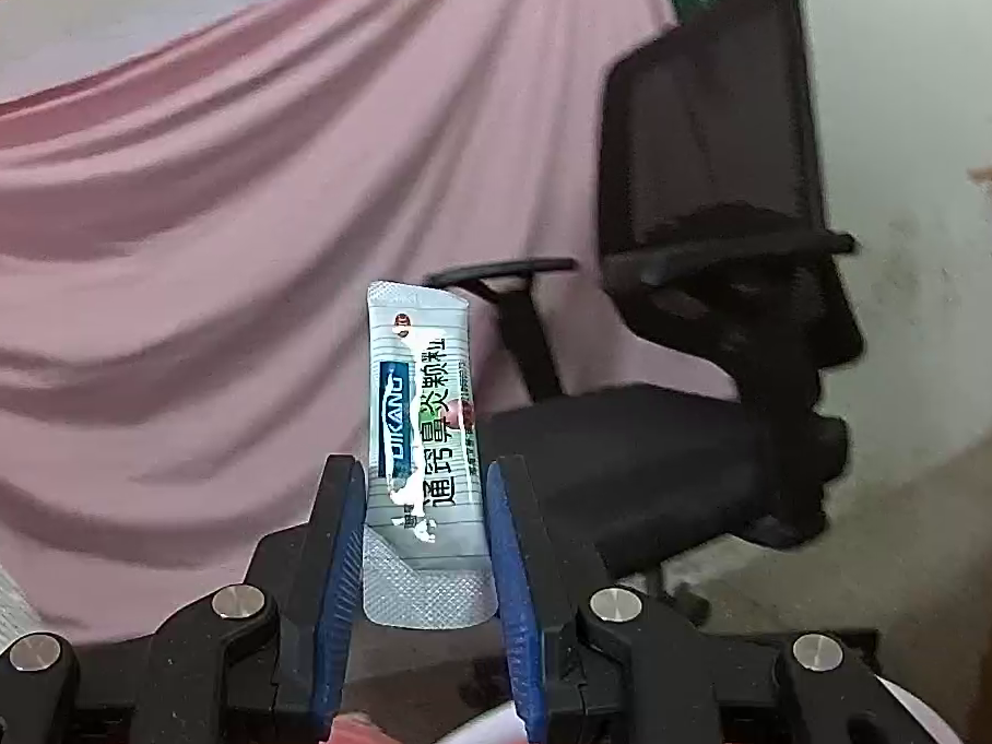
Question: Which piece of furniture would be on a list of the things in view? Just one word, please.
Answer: Chair

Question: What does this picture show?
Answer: Two black gripper fingers with blue pads hold a shiny packet with Chinese writing, with a black mesh-backed chair and draped pink fabric behind it.

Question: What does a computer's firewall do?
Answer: It blocks unwanted network traffic.

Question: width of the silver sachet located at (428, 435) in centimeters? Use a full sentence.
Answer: From the image, the width of the silver sachet located at (428, 435) is estimated at 2.1 centimetres.

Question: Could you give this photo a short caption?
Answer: A gripper holds up a small packet in front of an office chair and a pink cloth.

